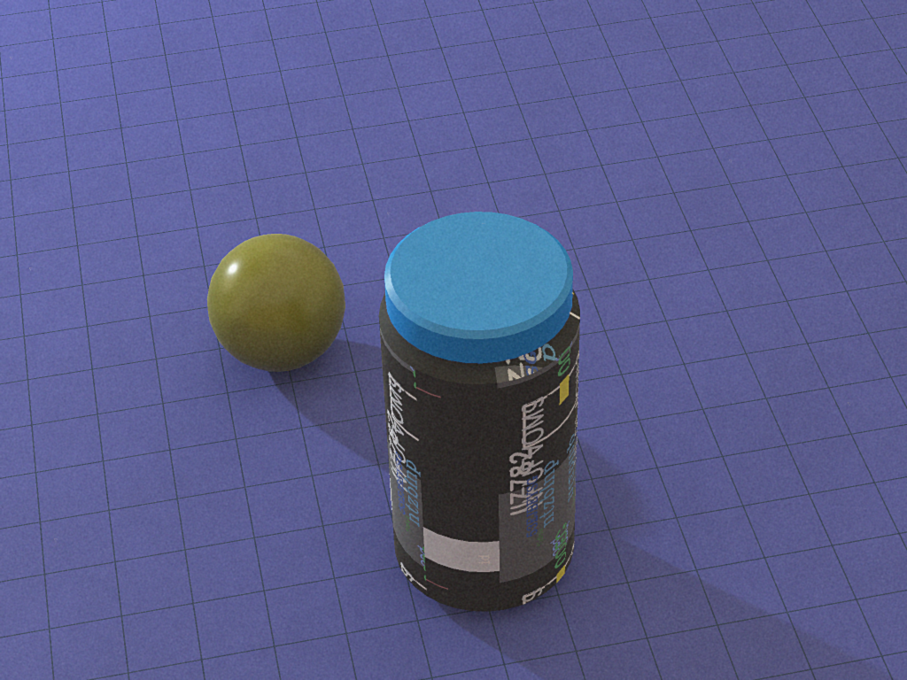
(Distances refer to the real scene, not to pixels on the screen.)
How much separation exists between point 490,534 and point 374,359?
0.511 feet

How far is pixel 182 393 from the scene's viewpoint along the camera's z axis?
2.801 feet

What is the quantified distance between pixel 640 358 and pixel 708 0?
10.35 inches

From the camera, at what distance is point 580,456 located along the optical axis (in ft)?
2.700

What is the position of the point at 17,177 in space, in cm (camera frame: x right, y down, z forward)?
(-20.3, -7.5, 95.8)

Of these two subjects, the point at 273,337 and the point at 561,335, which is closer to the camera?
the point at 561,335

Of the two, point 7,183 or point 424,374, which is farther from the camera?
point 7,183

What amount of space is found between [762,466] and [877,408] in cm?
5.9

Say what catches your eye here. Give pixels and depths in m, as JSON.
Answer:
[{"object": "jar", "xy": [481, 408], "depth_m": 0.685}]

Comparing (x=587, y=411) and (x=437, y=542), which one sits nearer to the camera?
(x=437, y=542)

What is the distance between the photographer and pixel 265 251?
0.831 meters

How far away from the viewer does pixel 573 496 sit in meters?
0.754

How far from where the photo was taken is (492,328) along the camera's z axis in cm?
66.7

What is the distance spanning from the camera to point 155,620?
768 millimetres

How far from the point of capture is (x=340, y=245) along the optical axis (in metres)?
0.918

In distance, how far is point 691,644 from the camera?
755mm

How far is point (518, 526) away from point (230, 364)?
7.36 inches

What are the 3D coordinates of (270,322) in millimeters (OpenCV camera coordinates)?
(-73, -7, 823)
